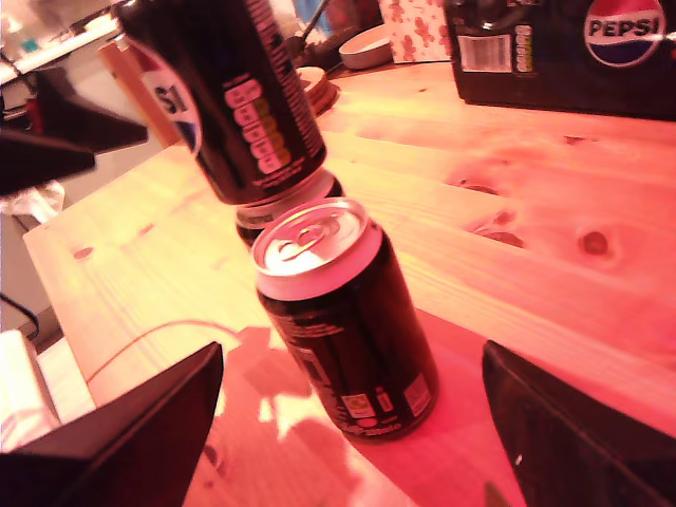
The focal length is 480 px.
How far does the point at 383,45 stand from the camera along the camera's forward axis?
2.367 ft

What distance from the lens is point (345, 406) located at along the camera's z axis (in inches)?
8.95

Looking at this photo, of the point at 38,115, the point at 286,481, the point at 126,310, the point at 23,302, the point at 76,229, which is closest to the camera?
the point at 286,481

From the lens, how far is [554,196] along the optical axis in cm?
35.4

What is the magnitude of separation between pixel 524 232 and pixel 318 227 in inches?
7.25

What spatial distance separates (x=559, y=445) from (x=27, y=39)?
2.34 meters

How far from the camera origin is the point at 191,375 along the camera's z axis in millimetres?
108

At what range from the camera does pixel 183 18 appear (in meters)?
0.19

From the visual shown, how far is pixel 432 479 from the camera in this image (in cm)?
22.4

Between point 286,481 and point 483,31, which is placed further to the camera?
point 483,31

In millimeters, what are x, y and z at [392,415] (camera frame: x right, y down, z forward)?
(23, 76, 229)

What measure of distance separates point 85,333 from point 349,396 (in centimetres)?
31.8

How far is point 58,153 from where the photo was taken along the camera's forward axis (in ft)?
0.83

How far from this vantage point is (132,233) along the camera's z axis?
22.55 inches

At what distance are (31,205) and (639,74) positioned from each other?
6.033 ft

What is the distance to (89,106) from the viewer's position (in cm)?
30.5

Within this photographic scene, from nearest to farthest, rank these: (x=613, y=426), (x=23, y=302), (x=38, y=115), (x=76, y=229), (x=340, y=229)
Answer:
1. (x=613, y=426)
2. (x=340, y=229)
3. (x=38, y=115)
4. (x=76, y=229)
5. (x=23, y=302)

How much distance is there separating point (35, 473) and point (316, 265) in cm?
13.1

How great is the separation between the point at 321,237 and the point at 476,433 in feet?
0.41

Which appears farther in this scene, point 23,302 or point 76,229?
point 23,302

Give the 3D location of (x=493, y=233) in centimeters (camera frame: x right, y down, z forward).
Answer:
(10.7, -1.6, 34.5)

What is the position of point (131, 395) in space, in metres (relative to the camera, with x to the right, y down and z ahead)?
(-0.044, 0.028, 0.098)
